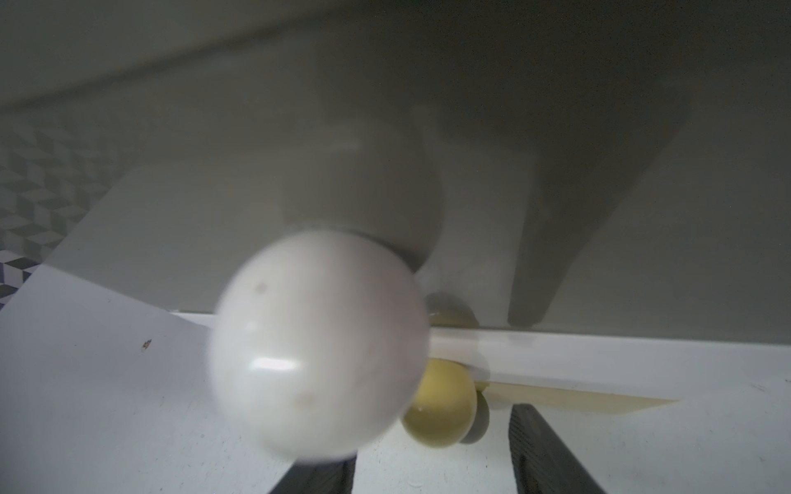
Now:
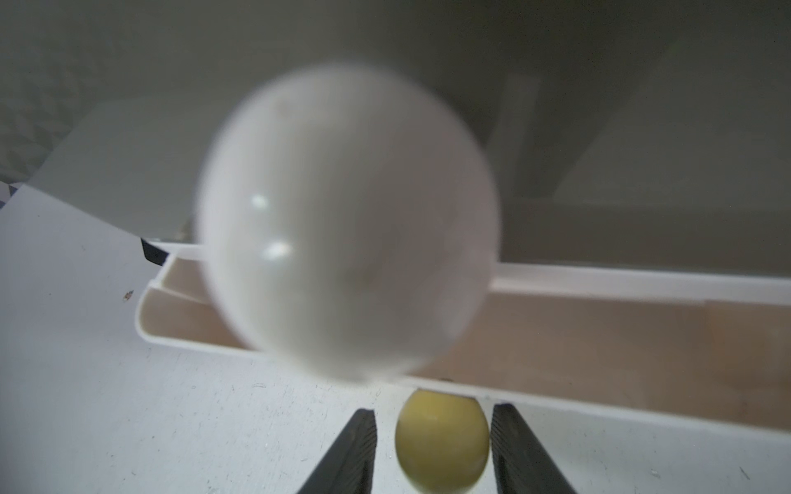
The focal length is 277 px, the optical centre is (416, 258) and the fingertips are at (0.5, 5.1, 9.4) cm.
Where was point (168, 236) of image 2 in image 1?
[188, 308]
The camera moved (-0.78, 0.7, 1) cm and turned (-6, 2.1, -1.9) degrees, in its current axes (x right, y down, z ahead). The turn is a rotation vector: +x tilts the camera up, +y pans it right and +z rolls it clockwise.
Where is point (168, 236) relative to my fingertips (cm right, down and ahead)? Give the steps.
In image 1: (188, 308)
Lens distortion: small, but non-square pixels can throw off triangulation
Depth by eye ≈ 7.5 cm
Right of the camera = (x − centre x) × depth ÷ focal length = (168 − 416) × 7.5 ÷ 277 = -6.7 cm
Down from the camera = (y − centre y) × depth ÷ focal length = (236 − 258) × 7.5 ÷ 277 = -0.6 cm
From the fingertips = (right, down, depth) − fingertips = (-6.7, -0.6, 7.5) − (0.5, 5.1, 9.4) = (-7.2, -5.7, -1.9) cm
Would closing now pinch that exact spot? no
